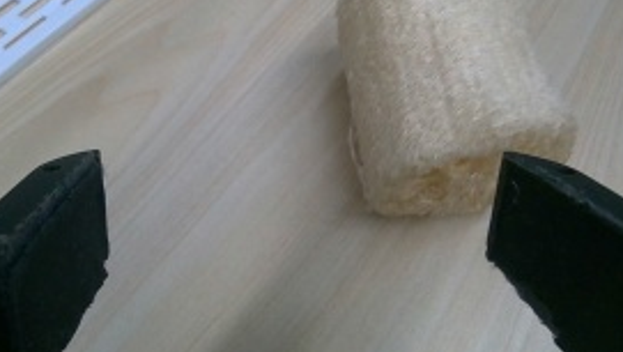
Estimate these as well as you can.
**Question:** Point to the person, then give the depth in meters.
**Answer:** I can't answer that: there isn't a person in the photo.

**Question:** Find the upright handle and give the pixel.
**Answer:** The camera can't see the upright handle from here.

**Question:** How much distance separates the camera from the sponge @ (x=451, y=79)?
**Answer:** Roughly 0.141 meters from the viewpoint.

